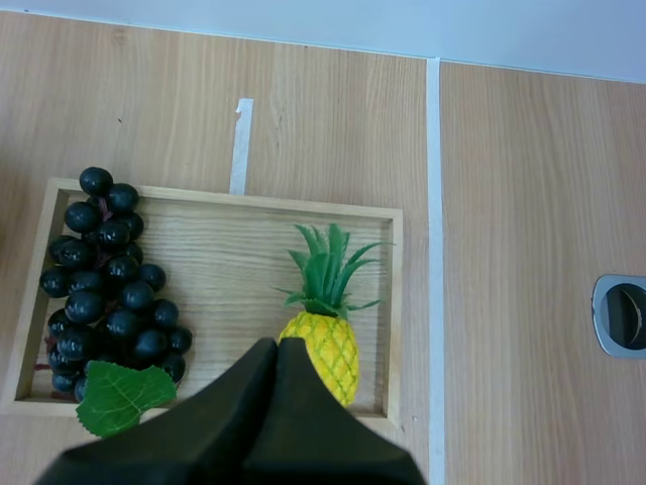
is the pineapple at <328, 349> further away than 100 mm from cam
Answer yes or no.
Yes.
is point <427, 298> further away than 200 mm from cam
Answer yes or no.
Yes.
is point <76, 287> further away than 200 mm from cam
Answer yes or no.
Yes.
